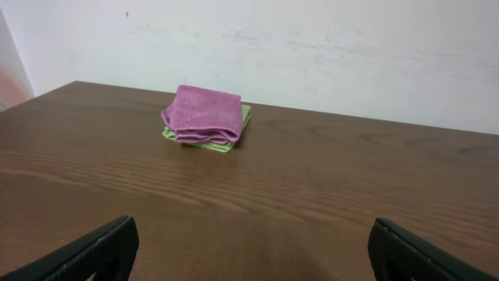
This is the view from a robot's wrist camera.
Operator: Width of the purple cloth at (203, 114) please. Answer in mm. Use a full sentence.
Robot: The purple cloth at (203, 114) is approximately 149 mm in width.
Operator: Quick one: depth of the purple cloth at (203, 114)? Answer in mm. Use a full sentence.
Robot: The purple cloth at (203, 114) sits 425 mm from the camera.
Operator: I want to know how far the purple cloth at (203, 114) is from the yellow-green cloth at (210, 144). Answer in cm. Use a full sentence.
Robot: The Euclidean distance from the purple cloth at (203, 114) to the yellow-green cloth at (210, 144) measures 5 cm.
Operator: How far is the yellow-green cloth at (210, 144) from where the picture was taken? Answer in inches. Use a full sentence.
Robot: Looking through the camera, the yellow-green cloth at (210, 144) is about 17 in away.
